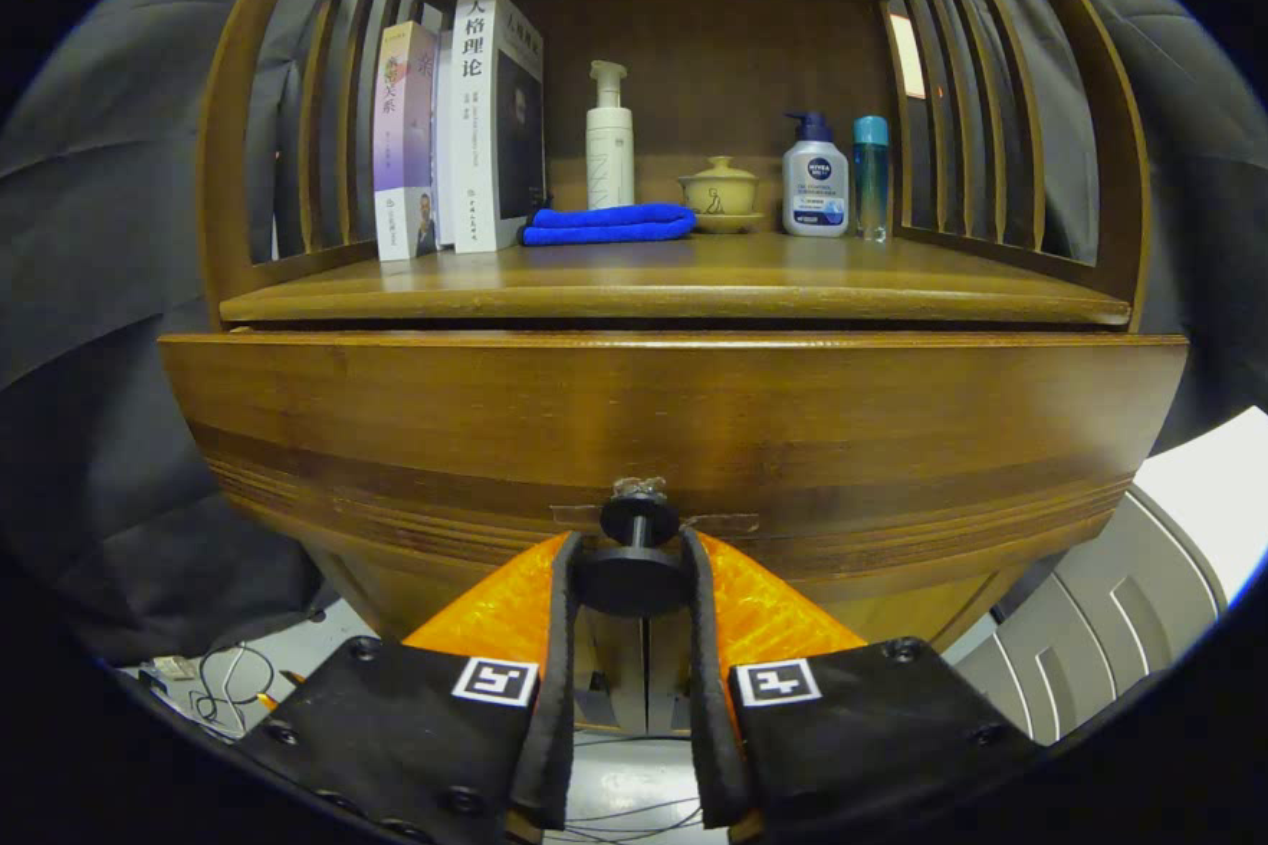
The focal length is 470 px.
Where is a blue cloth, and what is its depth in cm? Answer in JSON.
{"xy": [641, 223], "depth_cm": 35.2}
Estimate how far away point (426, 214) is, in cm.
34.0
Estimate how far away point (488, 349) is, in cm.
14.0
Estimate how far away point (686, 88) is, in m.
0.436
